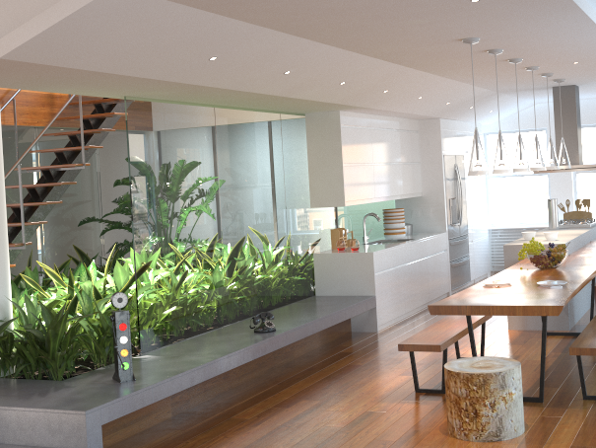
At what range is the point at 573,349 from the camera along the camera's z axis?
18.4 ft

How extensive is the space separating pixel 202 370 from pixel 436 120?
5.98 metres

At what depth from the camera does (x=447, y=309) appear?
18.7 ft

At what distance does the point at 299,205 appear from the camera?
892 cm

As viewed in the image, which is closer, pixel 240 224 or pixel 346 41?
pixel 346 41

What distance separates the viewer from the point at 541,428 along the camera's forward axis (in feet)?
17.1

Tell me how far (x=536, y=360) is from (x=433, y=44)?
2.70m

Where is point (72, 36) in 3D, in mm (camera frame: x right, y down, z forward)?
(-1137, -951, 4480)

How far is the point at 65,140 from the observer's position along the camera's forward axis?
31.1 feet

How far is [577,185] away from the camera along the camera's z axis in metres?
12.8

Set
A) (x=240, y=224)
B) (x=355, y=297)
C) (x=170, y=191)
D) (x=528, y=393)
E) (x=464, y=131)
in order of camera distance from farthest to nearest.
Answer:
(x=464, y=131) → (x=355, y=297) → (x=240, y=224) → (x=170, y=191) → (x=528, y=393)

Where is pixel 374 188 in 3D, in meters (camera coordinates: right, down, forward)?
(0.85, -0.39, 9.67)

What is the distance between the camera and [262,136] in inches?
325

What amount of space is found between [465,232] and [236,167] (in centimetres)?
486

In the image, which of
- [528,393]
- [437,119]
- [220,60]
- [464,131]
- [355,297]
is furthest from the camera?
[464,131]

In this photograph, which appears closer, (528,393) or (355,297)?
(528,393)

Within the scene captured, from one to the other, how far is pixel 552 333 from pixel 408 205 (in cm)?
359

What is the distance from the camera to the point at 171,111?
22.9 feet

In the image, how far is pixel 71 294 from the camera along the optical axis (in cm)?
713

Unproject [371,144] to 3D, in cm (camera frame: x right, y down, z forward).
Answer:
(82, -88, 963)

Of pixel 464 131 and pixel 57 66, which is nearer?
pixel 57 66

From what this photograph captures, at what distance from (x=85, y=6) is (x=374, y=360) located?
4322mm

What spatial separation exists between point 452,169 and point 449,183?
0.23m
